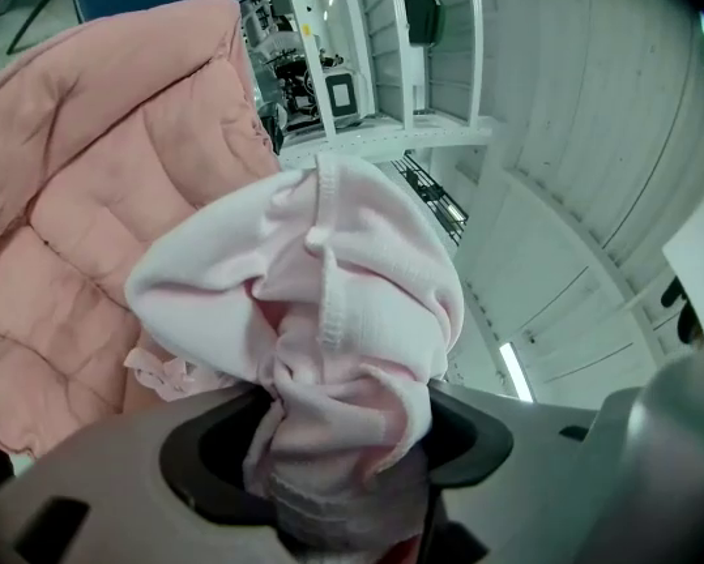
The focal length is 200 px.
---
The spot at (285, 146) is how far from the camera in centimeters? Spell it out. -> One hundred one centimetres
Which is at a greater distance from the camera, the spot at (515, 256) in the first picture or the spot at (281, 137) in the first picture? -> The spot at (515, 256) in the first picture
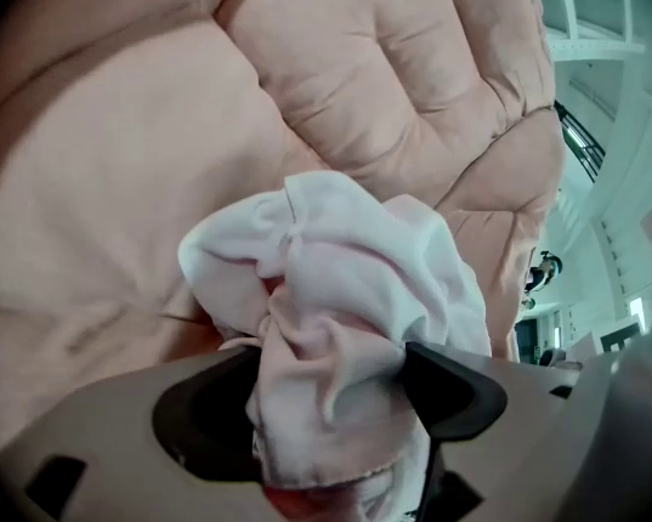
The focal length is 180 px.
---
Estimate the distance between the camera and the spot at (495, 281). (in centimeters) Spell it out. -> Nineteen centimetres
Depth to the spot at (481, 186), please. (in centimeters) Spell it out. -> Twenty-two centimetres
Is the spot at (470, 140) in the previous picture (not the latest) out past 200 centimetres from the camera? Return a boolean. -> False
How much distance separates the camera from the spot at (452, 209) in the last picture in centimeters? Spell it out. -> Twenty-four centimetres
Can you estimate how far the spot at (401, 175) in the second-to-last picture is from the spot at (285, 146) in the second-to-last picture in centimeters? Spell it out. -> Four hundred fifty-eight centimetres
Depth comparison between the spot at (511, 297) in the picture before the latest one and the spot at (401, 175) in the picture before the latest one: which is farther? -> The spot at (401, 175) in the picture before the latest one
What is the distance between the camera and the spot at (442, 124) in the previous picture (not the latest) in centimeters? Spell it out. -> Ninety-six centimetres
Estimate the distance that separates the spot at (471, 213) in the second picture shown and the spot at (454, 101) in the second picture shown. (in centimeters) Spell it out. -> Seventeen centimetres
